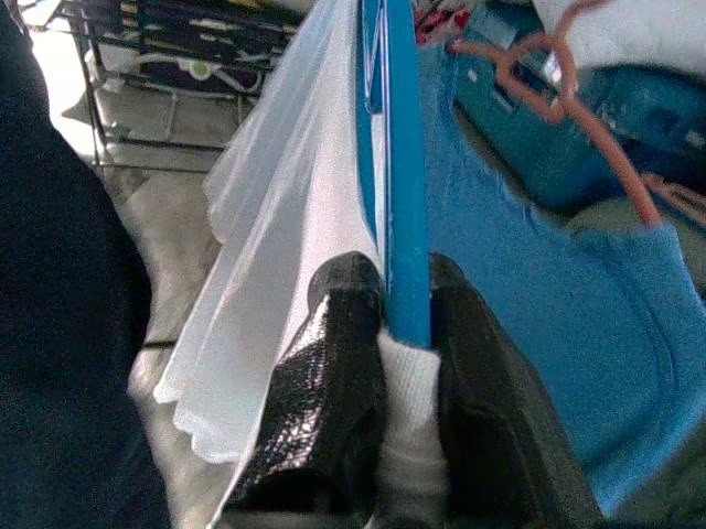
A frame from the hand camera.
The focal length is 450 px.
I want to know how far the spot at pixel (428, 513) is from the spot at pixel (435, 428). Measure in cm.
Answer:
1.2 centimetres
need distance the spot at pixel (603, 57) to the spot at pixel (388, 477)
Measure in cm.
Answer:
77.5 centimetres
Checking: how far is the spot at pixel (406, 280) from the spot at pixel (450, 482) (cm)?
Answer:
3.0 centimetres
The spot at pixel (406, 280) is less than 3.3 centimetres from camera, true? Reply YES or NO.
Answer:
NO
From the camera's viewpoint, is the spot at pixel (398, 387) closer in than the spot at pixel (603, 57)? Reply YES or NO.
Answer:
YES
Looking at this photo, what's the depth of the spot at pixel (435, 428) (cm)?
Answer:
6.3 centimetres
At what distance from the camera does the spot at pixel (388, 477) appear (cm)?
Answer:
6.3 centimetres
